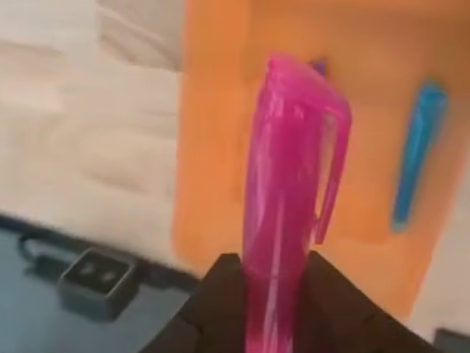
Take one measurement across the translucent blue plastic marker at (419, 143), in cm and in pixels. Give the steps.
Actual span ≈ 8.5 cm
Opposite edges: (393, 231), (437, 86)
Apparent span = √((437 - 393)² + (231 - 86)²) = 152 px
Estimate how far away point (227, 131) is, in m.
0.298
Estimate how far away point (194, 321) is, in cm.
7.2
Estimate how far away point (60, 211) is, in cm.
38.7
